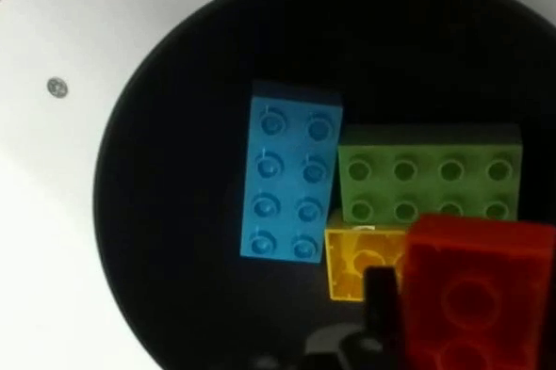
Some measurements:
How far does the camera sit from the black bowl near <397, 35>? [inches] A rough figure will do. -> The black bowl near <397, 35> sits about 9 in away.
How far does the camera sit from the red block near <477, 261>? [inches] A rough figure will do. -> The red block near <477, 261> sits about 6 in away.
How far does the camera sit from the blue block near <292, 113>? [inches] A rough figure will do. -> The blue block near <292, 113> sits about 9 in away.
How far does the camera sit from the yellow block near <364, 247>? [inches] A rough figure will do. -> The yellow block near <364, 247> sits about 10 in away.
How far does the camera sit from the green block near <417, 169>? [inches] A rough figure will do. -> The green block near <417, 169> sits about 9 in away.
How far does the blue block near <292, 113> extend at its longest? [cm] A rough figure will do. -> Around 6 cm long.
